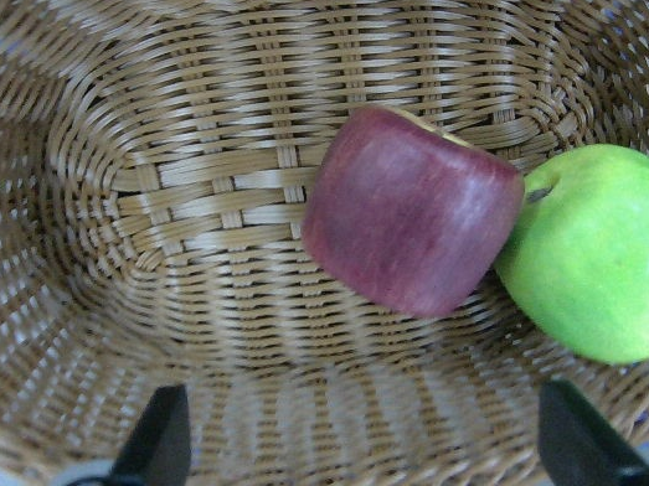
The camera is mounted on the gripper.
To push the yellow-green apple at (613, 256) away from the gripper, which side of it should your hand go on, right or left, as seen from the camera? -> left
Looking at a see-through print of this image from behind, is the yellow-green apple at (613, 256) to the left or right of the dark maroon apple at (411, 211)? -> left
